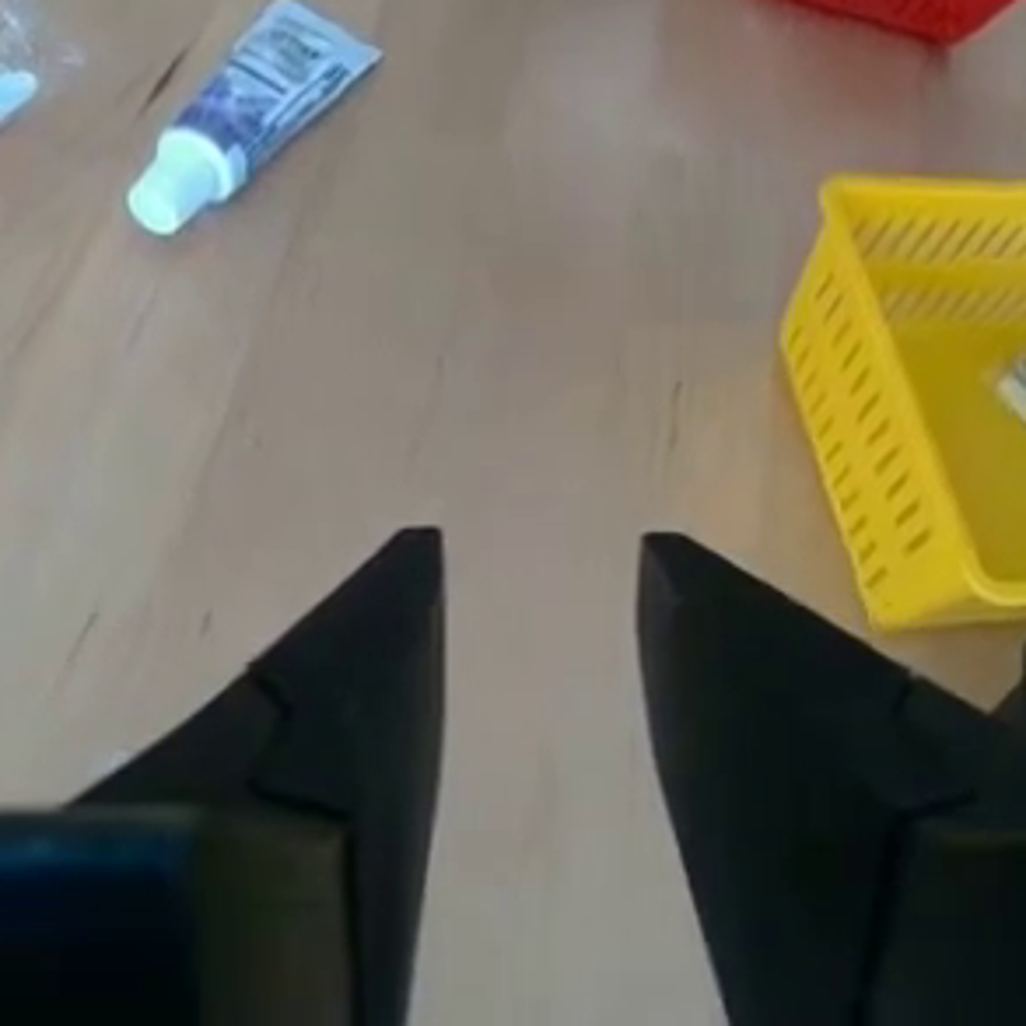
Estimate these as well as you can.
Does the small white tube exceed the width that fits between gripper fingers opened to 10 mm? yes
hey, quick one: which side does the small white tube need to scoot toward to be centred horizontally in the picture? right
